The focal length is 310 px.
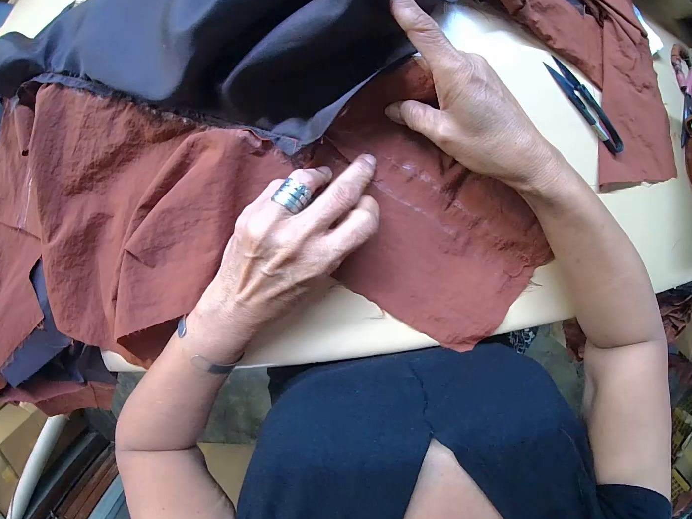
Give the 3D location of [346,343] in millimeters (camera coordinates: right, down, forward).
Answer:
(0, 66, 234)

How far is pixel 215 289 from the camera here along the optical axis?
0.603ft

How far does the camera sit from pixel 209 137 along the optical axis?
0.18 metres

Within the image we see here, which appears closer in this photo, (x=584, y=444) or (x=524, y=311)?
(x=584, y=444)

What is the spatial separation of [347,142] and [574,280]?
18.9 centimetres

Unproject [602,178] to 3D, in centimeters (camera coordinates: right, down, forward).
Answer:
(21.8, -7.7, 18.4)

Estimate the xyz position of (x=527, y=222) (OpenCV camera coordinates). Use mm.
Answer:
(135, -30, 197)

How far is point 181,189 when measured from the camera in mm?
177

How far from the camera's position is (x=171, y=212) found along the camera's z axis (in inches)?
7.04

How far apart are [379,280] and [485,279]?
0.08 meters

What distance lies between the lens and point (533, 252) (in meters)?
0.20

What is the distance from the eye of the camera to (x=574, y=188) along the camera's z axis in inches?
5.46

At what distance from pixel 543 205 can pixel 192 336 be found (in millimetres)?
238

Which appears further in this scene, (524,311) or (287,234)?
(524,311)

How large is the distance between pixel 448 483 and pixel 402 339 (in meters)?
0.12

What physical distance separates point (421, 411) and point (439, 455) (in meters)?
0.03

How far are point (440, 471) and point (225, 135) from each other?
0.25 meters

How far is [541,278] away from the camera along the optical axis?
211 millimetres

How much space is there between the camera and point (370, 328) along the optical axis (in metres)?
0.23

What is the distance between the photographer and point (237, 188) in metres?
0.20

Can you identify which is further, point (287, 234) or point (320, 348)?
point (320, 348)
